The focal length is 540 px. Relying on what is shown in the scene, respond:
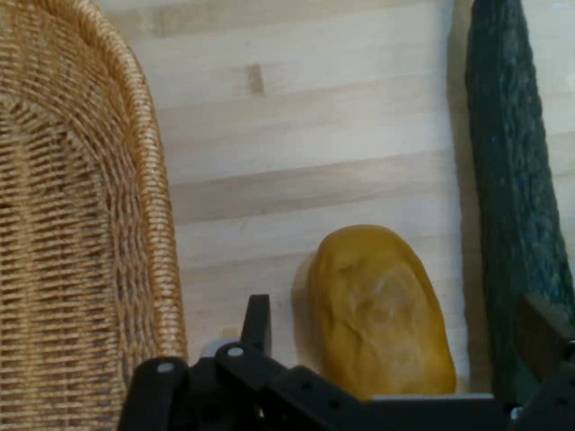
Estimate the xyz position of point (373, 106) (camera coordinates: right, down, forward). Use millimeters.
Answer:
(49, -63, 314)

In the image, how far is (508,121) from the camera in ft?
0.895

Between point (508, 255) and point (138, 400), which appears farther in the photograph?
point (508, 255)

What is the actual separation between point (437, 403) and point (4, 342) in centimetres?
24.0

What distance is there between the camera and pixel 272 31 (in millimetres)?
334

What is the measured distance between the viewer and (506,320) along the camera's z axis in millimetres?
249

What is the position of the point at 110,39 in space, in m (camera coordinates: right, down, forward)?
(-0.083, -0.082, 0.257)

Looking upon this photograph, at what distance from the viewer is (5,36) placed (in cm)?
30.4

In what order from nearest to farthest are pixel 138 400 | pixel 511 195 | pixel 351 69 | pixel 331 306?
pixel 138 400
pixel 331 306
pixel 511 195
pixel 351 69

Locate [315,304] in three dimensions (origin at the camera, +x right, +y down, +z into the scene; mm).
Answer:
(13, 41, 249)

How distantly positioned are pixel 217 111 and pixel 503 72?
0.156m

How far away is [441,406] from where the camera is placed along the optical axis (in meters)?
0.105

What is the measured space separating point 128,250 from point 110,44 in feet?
0.331

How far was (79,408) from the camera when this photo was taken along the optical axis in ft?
0.855

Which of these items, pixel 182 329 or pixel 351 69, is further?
pixel 351 69

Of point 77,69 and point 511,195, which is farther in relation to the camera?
point 77,69

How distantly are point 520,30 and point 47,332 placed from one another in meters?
0.288

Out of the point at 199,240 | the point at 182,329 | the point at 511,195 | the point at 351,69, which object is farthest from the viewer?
the point at 351,69

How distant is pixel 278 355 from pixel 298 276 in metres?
0.041

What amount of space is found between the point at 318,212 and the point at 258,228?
1.33 inches

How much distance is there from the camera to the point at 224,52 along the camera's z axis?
0.331 metres

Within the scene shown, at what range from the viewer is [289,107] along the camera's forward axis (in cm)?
31.7

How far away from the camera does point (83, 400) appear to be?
26.2cm
